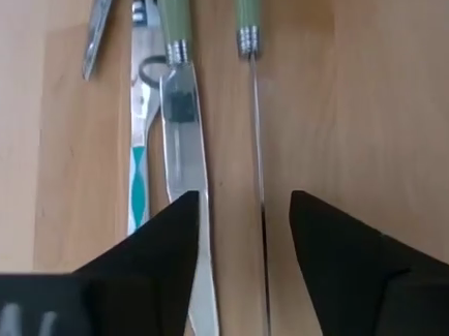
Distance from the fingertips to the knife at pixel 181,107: 5 cm.
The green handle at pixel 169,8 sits 14 cm from the camera.
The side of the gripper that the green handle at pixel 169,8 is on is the left.
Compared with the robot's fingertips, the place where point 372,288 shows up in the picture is lower.
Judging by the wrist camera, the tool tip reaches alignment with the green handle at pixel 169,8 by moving up.
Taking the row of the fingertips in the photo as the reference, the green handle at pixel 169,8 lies above it.
